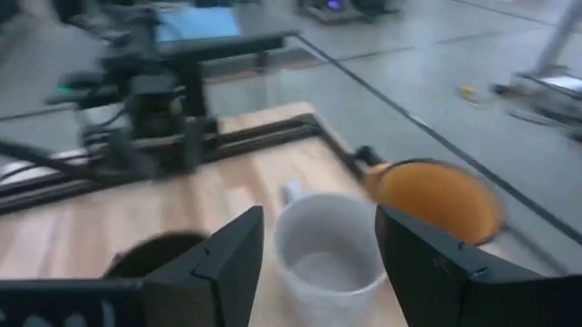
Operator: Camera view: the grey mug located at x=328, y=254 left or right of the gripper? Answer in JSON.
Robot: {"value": "right"}
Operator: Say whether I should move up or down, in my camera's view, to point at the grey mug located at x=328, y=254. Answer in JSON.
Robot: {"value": "down"}
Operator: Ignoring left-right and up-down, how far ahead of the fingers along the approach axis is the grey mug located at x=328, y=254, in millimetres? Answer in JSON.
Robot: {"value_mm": 185}
